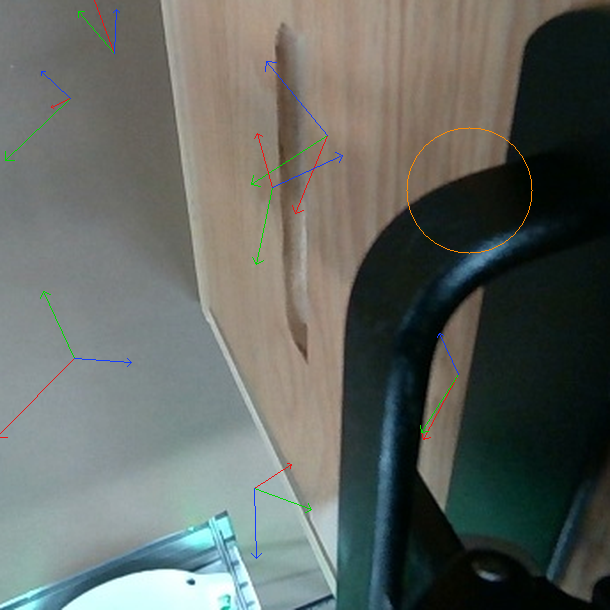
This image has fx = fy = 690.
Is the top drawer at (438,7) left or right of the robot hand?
The answer is right.

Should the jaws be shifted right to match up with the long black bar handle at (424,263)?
yes

